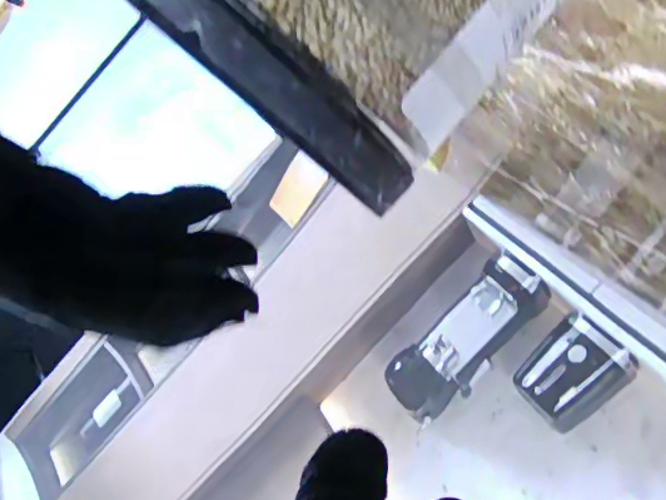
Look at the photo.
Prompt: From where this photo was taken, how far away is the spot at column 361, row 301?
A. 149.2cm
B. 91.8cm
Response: B

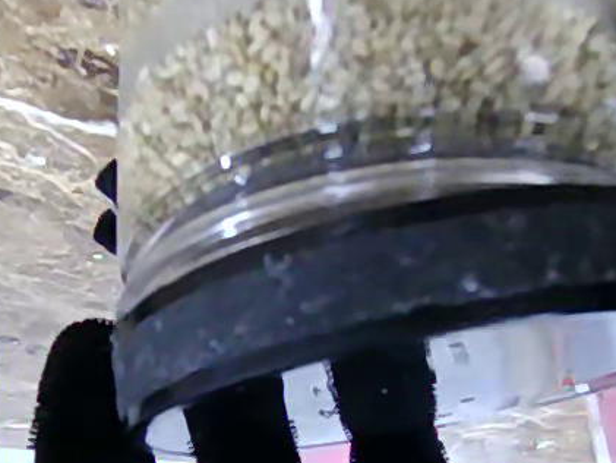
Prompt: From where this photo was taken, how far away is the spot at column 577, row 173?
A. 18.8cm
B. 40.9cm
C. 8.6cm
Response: C

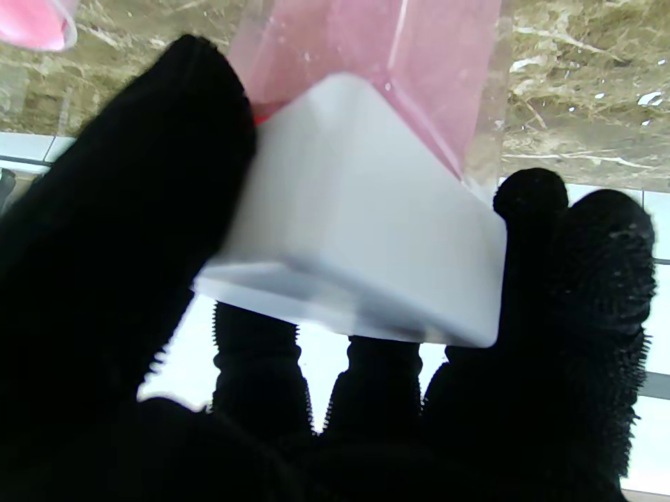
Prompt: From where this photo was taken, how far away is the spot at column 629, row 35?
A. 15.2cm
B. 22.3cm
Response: B

